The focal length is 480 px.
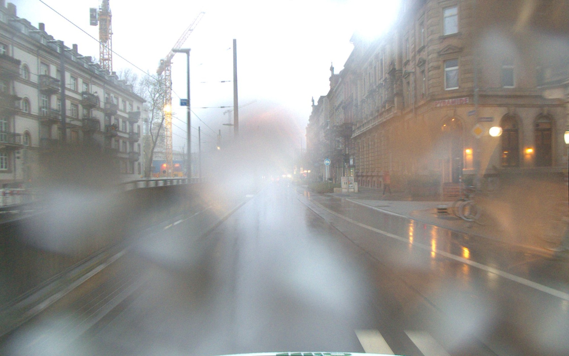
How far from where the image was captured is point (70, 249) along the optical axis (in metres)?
5.51

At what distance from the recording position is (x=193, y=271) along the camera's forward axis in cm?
768

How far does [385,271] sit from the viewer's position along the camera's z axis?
7636 mm

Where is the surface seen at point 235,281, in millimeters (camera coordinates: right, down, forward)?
(-780, 1466, 6955)

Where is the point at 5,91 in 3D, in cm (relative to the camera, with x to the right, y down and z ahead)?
(-2630, -743, 4441)

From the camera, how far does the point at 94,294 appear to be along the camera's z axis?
5628 mm

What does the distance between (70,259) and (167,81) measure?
9402mm

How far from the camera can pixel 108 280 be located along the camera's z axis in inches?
242

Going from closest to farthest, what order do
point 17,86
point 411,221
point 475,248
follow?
1. point 475,248
2. point 411,221
3. point 17,86

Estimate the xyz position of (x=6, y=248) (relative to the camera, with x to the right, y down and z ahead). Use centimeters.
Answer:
(-241, 60, 408)

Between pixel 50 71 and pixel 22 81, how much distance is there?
6.23 m

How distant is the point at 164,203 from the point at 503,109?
1071 inches

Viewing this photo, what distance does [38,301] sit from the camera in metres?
4.71

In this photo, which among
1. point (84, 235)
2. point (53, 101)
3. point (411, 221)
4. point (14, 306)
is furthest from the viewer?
point (53, 101)

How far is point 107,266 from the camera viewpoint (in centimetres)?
640

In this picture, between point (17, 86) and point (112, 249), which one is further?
point (17, 86)

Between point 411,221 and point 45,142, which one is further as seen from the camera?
point 45,142

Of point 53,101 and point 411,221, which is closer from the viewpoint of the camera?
point 411,221

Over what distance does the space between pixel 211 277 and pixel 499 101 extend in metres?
28.8

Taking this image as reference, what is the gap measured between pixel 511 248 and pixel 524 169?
20.4m

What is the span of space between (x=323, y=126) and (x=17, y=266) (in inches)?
1669

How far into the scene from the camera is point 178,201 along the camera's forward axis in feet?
37.3

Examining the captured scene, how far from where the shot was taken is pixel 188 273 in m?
7.47
